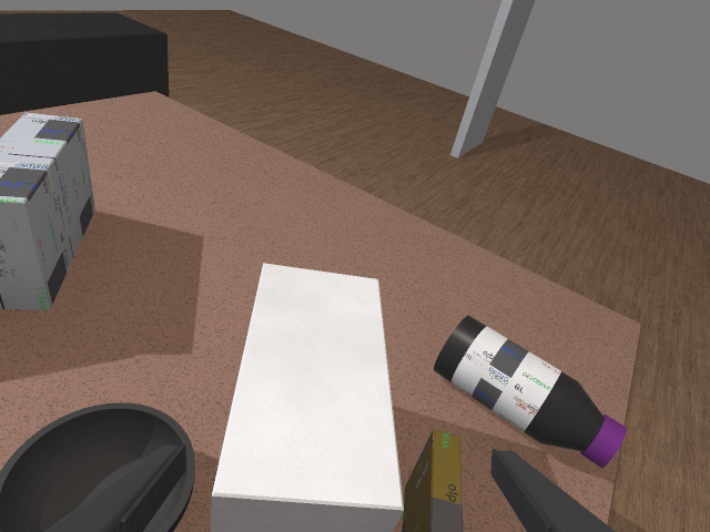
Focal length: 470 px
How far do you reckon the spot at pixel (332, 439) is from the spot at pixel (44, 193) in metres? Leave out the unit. 0.260
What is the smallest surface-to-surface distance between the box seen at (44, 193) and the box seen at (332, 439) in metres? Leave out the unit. 0.150
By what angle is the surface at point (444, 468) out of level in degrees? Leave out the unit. 0
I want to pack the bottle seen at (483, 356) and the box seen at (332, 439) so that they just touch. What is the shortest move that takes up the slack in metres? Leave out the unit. 0.061
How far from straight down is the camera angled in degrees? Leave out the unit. 55
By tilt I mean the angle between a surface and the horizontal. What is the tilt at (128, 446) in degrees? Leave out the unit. 41
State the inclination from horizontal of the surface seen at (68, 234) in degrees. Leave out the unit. 90
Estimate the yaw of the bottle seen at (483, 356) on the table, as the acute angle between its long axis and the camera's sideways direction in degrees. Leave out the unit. 38
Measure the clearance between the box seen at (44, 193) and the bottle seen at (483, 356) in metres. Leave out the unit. 0.269
